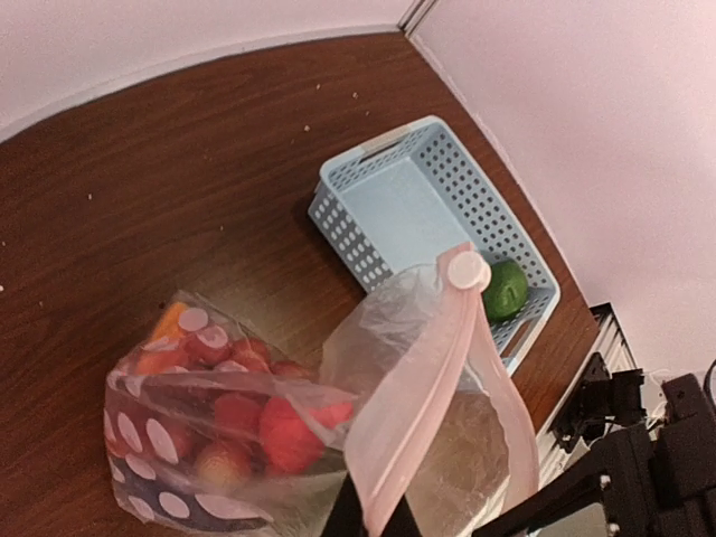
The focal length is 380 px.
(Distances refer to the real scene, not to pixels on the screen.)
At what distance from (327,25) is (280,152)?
0.970ft

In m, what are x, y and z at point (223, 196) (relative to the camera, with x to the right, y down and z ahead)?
(-0.159, -0.093, 0.387)

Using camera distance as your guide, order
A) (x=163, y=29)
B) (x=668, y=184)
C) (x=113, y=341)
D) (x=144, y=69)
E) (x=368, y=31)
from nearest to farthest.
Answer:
(x=113, y=341), (x=163, y=29), (x=144, y=69), (x=668, y=184), (x=368, y=31)

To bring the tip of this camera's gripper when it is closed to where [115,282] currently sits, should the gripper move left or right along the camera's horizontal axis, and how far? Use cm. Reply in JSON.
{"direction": "left", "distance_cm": 24.8}

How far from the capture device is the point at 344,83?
20.28 inches

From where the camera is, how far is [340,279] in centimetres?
42.2

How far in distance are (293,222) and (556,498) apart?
36.8cm

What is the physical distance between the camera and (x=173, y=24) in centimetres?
35.3

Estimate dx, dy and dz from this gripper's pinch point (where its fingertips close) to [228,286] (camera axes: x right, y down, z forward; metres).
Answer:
(-0.142, -0.046, 0.271)

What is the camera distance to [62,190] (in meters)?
0.304

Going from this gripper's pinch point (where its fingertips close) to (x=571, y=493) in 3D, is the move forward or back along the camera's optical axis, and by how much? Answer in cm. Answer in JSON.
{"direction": "forward", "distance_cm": 3.2}

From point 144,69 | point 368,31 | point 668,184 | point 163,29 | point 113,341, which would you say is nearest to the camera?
point 113,341

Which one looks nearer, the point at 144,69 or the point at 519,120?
the point at 144,69

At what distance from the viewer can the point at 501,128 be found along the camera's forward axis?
0.644m

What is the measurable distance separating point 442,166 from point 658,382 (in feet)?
1.407

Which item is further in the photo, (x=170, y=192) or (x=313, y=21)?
(x=313, y=21)

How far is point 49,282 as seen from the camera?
28.0cm

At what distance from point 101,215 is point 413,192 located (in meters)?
0.389

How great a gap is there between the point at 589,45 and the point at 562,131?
0.163m

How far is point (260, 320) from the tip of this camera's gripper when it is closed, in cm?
29.8

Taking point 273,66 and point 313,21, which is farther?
point 313,21

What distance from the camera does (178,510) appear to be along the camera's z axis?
22.2 cm

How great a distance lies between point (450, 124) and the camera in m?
0.590

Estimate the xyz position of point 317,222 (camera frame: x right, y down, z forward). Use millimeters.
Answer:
(-58, -66, 422)

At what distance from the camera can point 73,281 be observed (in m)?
0.292

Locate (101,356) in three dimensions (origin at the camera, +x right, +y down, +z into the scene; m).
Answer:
(-0.251, 0.071, 0.289)

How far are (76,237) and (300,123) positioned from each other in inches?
12.03
